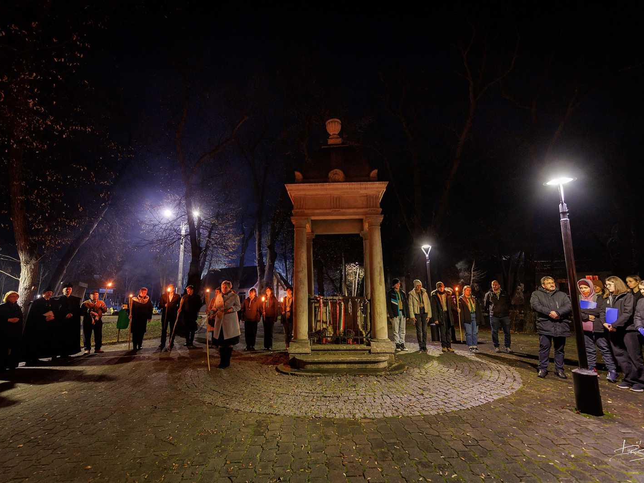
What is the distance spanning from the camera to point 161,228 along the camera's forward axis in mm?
17131

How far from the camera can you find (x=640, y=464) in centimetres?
293

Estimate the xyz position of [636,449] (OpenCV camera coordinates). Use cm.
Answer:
(349, 231, 321)

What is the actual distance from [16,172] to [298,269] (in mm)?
10877

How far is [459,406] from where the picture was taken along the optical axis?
4.57 m

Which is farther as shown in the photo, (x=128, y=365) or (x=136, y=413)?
(x=128, y=365)

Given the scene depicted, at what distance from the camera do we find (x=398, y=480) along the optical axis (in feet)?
9.02

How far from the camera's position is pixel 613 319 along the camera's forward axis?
228 inches

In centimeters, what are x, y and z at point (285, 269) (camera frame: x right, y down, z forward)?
(-463, 356, 3599)

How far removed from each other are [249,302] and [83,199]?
1051 centimetres

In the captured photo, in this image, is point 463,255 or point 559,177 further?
point 463,255

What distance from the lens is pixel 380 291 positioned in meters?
7.41

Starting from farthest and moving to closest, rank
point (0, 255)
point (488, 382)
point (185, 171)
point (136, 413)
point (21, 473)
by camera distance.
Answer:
point (185, 171), point (0, 255), point (488, 382), point (136, 413), point (21, 473)

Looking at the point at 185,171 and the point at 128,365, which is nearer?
the point at 128,365

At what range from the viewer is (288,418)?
4175mm

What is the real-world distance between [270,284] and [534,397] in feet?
49.1

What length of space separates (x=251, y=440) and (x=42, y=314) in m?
8.52

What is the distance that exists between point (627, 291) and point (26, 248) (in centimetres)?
1758

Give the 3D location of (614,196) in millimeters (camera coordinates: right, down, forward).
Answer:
(18674, -2876, 18470)

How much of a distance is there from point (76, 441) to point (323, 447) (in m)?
3.09

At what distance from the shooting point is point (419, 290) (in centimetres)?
924

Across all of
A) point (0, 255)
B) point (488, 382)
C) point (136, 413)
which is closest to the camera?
point (136, 413)

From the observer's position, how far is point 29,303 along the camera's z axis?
9.64 metres
